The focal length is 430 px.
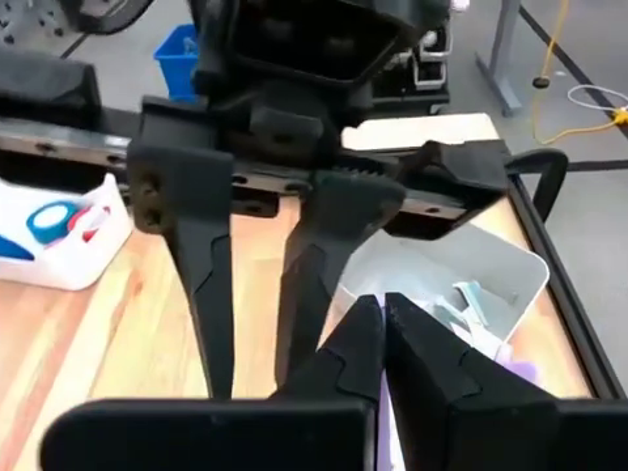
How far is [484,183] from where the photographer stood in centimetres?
15.2

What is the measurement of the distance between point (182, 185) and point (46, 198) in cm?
60.2

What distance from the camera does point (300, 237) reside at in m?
0.15

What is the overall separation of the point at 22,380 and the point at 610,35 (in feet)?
11.47

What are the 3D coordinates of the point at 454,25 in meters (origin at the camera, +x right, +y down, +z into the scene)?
(1.019, -1.518, 3.008)

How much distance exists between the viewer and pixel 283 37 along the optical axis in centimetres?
11.9

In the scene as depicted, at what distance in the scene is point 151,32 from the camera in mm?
3453

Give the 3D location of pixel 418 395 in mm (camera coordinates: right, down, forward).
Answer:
(18, 28, 72)

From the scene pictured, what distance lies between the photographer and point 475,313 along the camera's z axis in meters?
0.43

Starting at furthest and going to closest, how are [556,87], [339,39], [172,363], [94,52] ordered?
[94,52], [556,87], [172,363], [339,39]

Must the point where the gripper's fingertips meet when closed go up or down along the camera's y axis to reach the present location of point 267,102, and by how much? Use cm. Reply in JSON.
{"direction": "up", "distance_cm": 6.1}

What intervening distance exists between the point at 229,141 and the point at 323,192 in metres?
0.04

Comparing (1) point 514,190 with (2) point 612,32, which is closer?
(1) point 514,190

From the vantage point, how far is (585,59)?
8.205ft

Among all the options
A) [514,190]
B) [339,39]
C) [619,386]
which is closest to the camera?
[339,39]

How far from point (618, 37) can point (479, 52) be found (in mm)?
946

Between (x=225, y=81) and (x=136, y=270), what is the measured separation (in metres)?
0.47

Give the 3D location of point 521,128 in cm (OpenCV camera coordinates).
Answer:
(104.8, -53.8, 208.0)

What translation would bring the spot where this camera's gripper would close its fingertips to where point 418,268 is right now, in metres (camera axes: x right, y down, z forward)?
(0.108, 0.021, 0.392)

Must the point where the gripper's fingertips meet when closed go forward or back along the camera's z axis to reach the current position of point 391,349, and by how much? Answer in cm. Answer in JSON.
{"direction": "back", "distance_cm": 2.1}

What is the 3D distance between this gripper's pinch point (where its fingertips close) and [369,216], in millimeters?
43

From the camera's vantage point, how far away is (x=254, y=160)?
0.15m

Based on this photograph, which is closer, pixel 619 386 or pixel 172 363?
pixel 619 386

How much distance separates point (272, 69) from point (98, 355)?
17.37 inches

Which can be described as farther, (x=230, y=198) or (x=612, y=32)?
(x=612, y=32)

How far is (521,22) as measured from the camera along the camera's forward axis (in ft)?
9.76

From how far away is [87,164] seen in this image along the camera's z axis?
0.518ft
